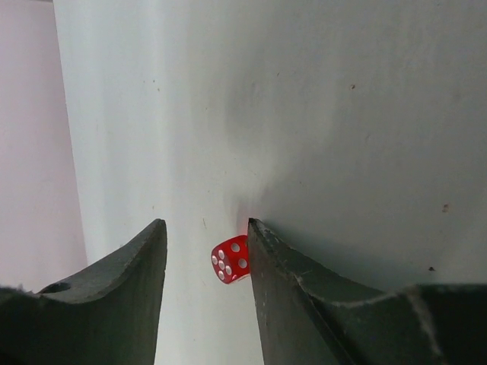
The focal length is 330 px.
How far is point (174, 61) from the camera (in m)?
0.188
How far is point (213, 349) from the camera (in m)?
0.208
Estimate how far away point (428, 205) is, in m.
0.086
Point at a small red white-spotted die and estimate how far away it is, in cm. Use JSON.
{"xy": [228, 258], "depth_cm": 15.1}
